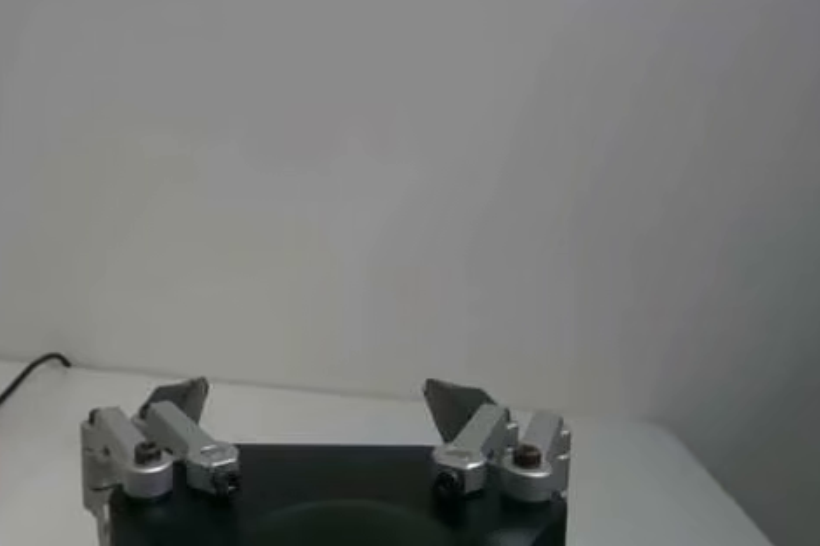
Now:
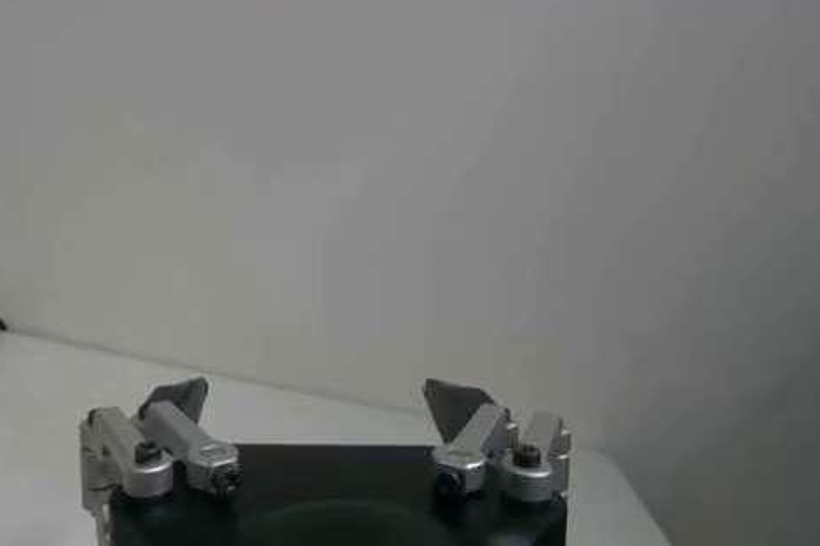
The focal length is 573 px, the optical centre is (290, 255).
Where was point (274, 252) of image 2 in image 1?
[319, 266]
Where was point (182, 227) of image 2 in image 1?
[229, 252]
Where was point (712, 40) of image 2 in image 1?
[720, 22]
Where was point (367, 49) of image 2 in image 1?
[388, 67]
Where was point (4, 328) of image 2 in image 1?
[68, 364]
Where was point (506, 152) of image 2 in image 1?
[531, 149]
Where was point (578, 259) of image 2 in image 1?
[612, 242]
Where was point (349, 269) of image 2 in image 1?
[392, 275]
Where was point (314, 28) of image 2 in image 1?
[336, 53]
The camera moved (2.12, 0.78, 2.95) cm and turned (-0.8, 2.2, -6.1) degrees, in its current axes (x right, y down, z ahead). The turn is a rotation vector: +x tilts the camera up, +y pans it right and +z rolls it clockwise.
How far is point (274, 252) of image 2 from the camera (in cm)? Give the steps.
Same point in image 1: (319, 266)
Lens distortion: small
Without the rotation = (319, 266) rotated by (0.8, -2.2, 6.1) degrees = (296, 260)
Parallax in x = 296 − 274 = 22 px
Pixels from centre = 296 − 290 = 6 px
Depth = (focal length × move right − pixels from centre × move ahead) ÷ parallax = (573 × 2.12 − 6 × 2.95) ÷ 22 = (1214.76 − 17.7) ÷ 22 = 1197.06 ÷ 22 = 54.4 cm
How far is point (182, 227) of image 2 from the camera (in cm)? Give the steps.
Same point in image 1: (229, 252)
Lens distortion: small
Without the rotation = (229, 252) rotated by (0.8, -2.2, 6.1) degrees = (208, 236)
Parallax in x = 208 − 182 = 26 px
Pixels from centre = 208 − 290 = -82 px
Depth = (focal length × move right − pixels from centre × move ahead) ÷ parallax = (573 × 2.12 − (-82) × 2.95) ÷ 26 = (1214.76 − (-241.9)) ÷ 26 = 1456.66 ÷ 26 = 56.0 cm
